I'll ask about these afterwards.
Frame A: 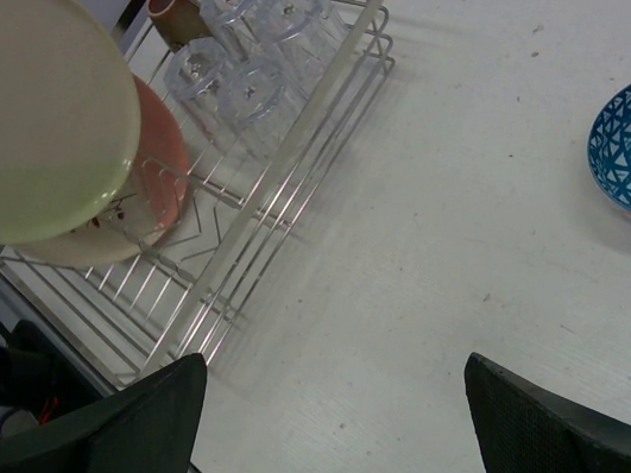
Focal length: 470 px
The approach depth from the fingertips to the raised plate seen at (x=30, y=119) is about 28.3 cm.
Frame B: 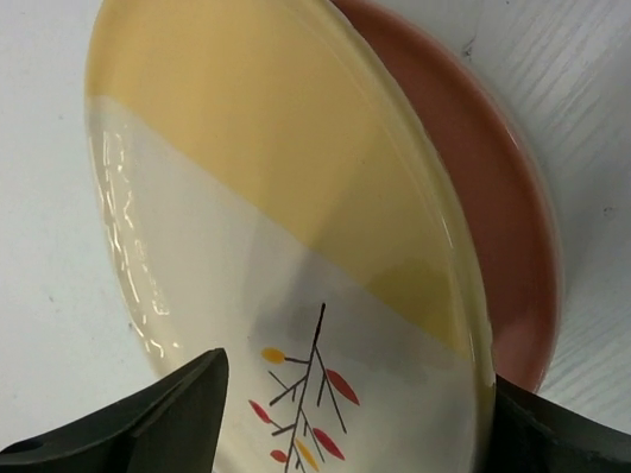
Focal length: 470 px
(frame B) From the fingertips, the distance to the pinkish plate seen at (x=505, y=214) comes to 7.0 cm.
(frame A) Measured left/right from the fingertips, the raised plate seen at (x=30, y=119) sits 26.0 cm left.
